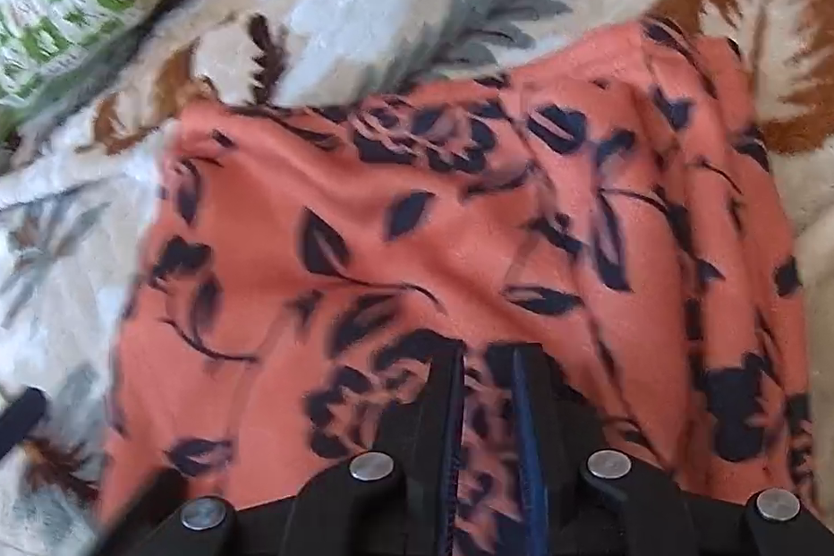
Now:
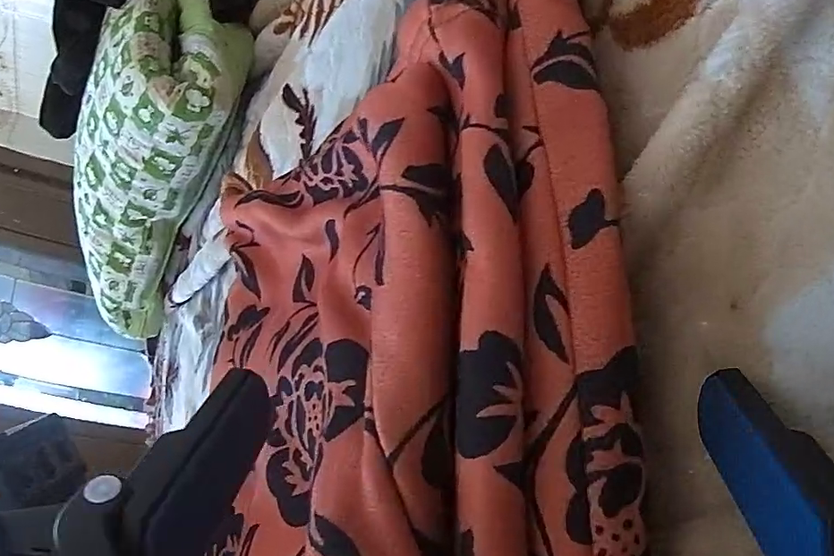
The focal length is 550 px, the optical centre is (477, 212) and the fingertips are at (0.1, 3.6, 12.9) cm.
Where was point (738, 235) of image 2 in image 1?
out of view
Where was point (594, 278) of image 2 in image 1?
[793, 322]
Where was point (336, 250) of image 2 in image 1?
[430, 228]
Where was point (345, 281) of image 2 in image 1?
[486, 270]
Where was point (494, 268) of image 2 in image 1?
[746, 300]
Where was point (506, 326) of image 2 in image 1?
[756, 351]
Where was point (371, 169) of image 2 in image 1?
[513, 159]
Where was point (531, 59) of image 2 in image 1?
[728, 129]
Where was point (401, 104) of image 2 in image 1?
[625, 116]
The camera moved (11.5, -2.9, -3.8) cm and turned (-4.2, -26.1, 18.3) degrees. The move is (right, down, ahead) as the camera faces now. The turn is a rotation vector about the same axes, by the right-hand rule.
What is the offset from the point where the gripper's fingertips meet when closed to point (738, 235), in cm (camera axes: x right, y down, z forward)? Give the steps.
Match in image 1: out of view, so can't triangulate
Depth by eye: about 11.4 cm
Right of the camera: about 5.9 cm
Down from the camera: about 0.5 cm
Offset = (right, down, depth) - fingertips = (5.9, 0.5, 11.4) - (0.1, 3.6, 12.9) = (5.8, -3.1, -1.5) cm
Between the fingers? no
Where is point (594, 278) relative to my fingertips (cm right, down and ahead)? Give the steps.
Match in image 1: (793, 322)
Lens distortion: too large to triangulate
Depth by eye: about 11.7 cm
Right of the camera = (x - centre x) * depth / focal length = (594 - 477) * 11.7 / 550 = 2.5 cm
Down from the camera = (y - centre y) * depth / focal length = (278 - 212) * 11.7 / 550 = 1.4 cm
Offset = (right, down, depth) - fingertips = (2.5, 1.4, 11.7) - (0.1, 3.6, 12.9) = (2.4, -2.2, -1.2) cm
Between the fingers? no
